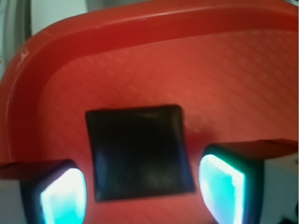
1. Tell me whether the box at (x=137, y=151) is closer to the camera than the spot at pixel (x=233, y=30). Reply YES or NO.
YES.
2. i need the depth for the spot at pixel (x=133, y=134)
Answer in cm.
That's 6.7 cm.
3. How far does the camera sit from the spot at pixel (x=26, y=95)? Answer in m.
About 0.086 m.
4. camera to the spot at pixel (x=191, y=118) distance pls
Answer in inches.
Around 3.5 in.
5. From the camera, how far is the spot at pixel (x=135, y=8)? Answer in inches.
About 3.2 in from the camera.
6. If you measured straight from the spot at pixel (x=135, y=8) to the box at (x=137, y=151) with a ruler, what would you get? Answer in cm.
Roughly 7.5 cm.
